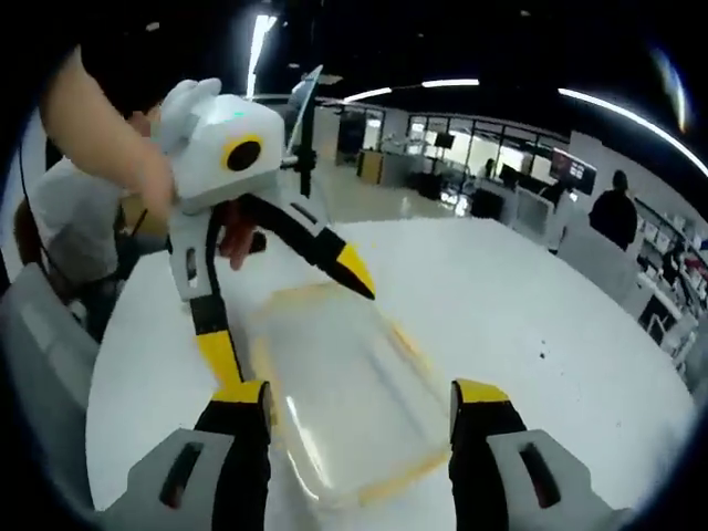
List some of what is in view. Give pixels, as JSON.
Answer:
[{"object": "yellow latch", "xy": [399, 478]}]

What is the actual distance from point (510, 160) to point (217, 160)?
536.7 centimetres

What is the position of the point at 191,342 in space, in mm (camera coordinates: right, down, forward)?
(-195, 83, 218)

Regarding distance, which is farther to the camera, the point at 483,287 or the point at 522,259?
the point at 522,259

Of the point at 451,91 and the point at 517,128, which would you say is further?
the point at 451,91

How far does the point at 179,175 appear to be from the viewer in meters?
0.099

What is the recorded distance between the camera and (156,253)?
36.5cm

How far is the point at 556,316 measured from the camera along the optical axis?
0.334 metres

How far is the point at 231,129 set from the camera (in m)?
0.097

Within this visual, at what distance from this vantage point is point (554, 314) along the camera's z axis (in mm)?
341

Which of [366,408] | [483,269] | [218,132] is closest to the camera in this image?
[218,132]

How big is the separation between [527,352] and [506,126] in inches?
211.78

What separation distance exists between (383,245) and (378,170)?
174.91 inches

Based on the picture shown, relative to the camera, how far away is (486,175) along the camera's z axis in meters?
4.086

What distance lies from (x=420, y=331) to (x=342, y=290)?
12.8 centimetres

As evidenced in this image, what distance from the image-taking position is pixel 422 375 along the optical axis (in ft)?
0.754

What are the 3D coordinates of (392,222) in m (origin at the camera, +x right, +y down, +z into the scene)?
(0.095, -0.136, 0.630)

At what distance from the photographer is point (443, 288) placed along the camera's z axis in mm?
380
